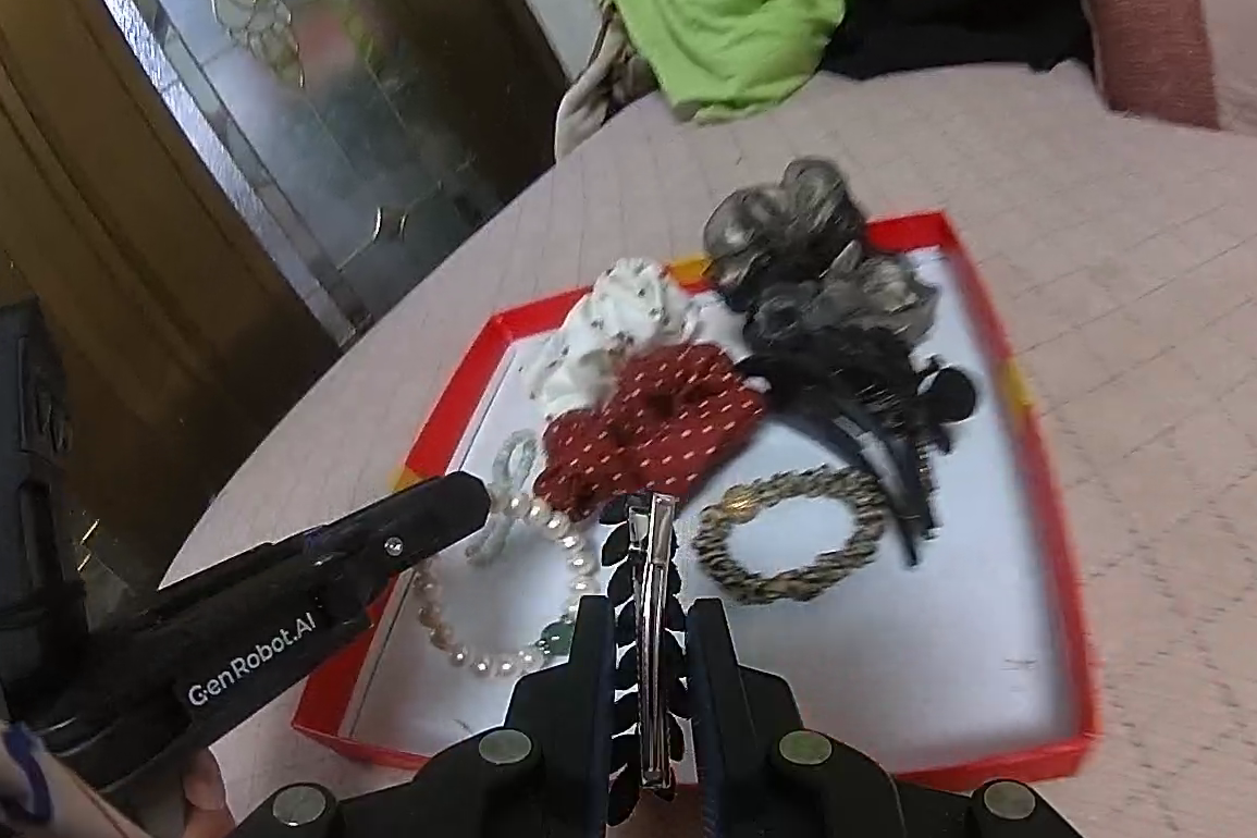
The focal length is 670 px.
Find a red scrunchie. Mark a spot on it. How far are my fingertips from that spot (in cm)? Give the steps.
Where the fingertips would meet: pixel (647, 628), depth ≈ 12.9 cm
Red scrunchie: pixel (680, 411), depth ≈ 24.7 cm
Ahead = object depth - fingertip depth = 24.7 - 12.9 = 11.8 cm
Right of the fingertips ≈ 1.3 cm
Down from the fingertips ≈ -4.8 cm
Total distance = √(ahead² + right² + down²) = √(11.8² + 1.3² + (-4.8)²) = 12.8 cm
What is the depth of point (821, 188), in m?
0.282
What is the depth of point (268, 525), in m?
0.402
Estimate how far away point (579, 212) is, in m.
0.547
